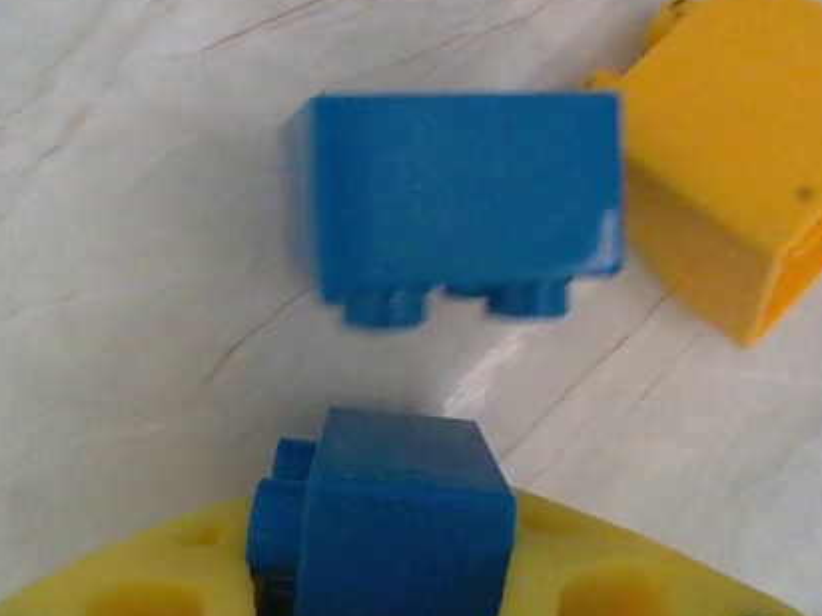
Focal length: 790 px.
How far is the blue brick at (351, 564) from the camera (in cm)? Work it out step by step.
Real span ≈ 2.3 cm
Edge pixels: (250, 564), (505, 564)
Span in pixels = 505 − 250 = 255 px
Depth = focal length × real span ÷ span in pixels = 790 × 2.3 ÷ 255 = 7.1 cm
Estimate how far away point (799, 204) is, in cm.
8.5
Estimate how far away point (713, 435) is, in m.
0.12
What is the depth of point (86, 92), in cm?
9.8
